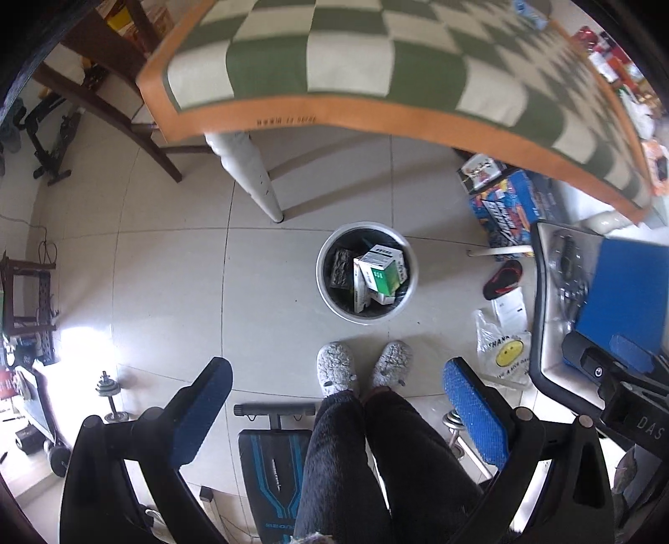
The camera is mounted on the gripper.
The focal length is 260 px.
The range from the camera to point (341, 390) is 0.678 meters.
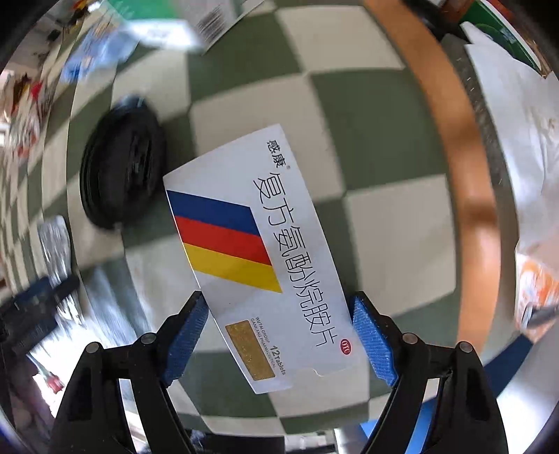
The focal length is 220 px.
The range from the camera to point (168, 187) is 0.104 meters.
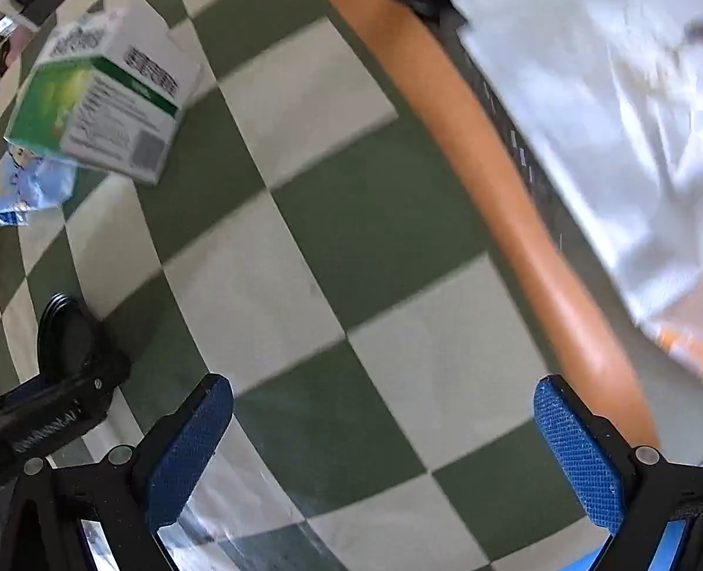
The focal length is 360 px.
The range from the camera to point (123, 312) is 0.179 meters.
